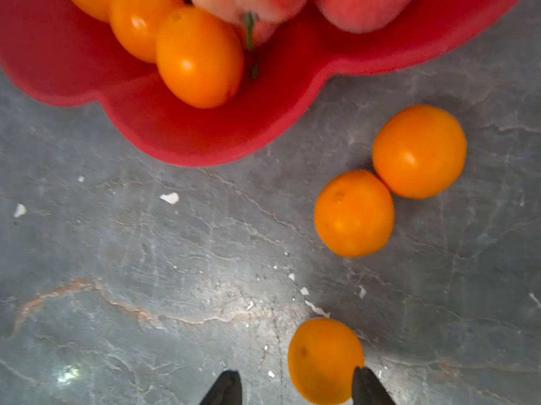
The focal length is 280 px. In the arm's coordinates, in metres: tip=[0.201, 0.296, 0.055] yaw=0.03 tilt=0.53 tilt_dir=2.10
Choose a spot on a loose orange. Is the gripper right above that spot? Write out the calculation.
Loose orange: pixel (322, 355)
Going straight down, the gripper lands at: (304, 358)
Error right in the picture: about 0.007 m
Error up in the picture: about 0.002 m
Picture right, in the arm's axes = (cos(yaw), sin(yaw)) = (cos(0.03), sin(0.03)) = (1.000, 0.030)
Picture up, in the arm's axes = (-sin(yaw), cos(yaw)) = (-0.030, 1.000)
Move = error right * picture right + error up * picture up = 0.007 * (1.000, 0.030) + 0.002 * (-0.030, 1.000) = (0.007, 0.002) m
New position = tip + move = (0.201, 0.296) + (0.007, 0.002) = (0.208, 0.298) m
Distance to move = sqrt(0.007^2 + 0.002^2) = 0.007 m
Lined up (within 0.02 m)? 0.007 < 0.02, so yes
